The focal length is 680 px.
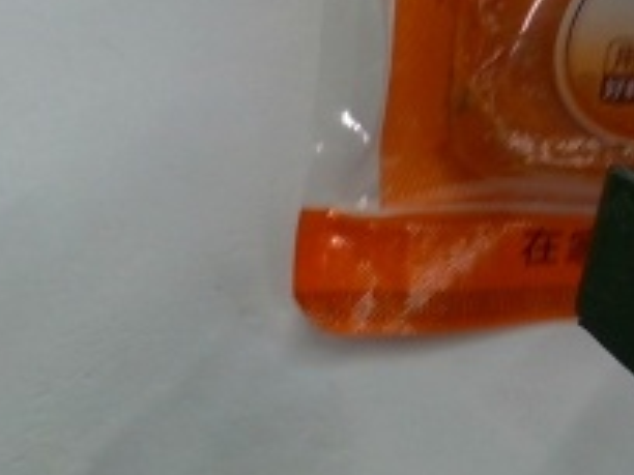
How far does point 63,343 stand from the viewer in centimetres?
14.5

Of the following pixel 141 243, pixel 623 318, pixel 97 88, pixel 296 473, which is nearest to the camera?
pixel 623 318

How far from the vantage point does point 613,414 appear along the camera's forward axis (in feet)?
0.466

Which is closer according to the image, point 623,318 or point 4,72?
point 623,318

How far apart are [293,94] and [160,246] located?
0.193 ft

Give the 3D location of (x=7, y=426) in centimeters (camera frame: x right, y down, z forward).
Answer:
(-6.4, 4.0, 13.4)

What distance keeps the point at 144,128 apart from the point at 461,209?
8.6cm

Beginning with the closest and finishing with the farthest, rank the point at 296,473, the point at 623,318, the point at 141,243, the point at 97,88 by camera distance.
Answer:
the point at 623,318
the point at 296,473
the point at 141,243
the point at 97,88

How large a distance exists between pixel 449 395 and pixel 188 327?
0.056m

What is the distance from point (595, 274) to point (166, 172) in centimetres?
10.8

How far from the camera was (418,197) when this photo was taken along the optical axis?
15.0 cm

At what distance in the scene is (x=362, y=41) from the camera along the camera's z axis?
0.651ft

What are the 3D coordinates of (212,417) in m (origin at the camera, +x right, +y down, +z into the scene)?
(-0.022, 0.037, 0.137)

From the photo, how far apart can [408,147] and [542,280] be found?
39 millimetres

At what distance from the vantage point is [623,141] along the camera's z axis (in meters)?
0.152

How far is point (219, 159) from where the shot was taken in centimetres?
17.3

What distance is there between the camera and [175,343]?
0.478ft

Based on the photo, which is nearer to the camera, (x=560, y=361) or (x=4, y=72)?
(x=560, y=361)

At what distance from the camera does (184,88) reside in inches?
7.37

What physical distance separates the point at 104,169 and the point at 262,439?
3.19 inches

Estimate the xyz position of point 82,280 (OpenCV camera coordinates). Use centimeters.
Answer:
(-5.5, 1.0, 15.3)

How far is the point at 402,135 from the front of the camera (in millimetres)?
153

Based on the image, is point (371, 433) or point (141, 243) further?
point (141, 243)
